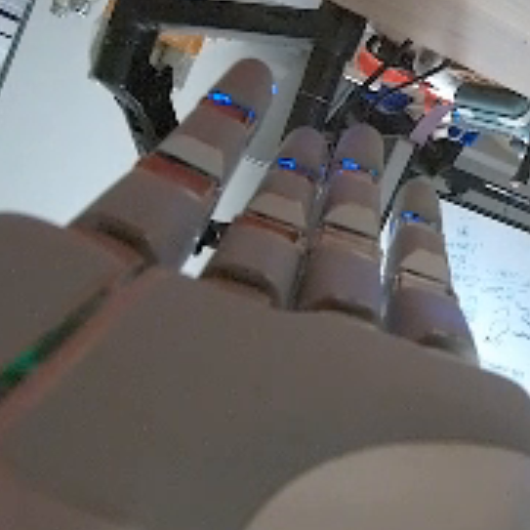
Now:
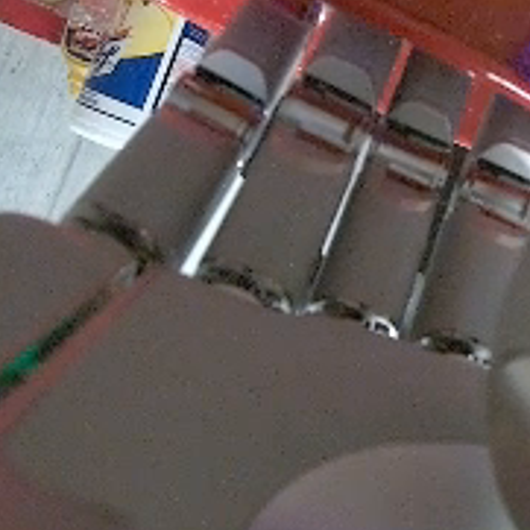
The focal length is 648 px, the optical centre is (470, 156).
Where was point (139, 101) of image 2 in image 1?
out of view
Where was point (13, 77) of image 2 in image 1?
out of view
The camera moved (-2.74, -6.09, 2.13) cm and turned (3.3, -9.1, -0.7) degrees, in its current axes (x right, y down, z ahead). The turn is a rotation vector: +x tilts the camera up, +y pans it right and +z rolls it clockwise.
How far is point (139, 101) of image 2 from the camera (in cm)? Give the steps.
Same point in image 1: out of view, so can't triangulate
Depth by eye ≈ 73.5 cm
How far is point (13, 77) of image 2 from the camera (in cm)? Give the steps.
Same point in image 1: out of view, so can't triangulate
Depth by eye ≈ 92.8 cm
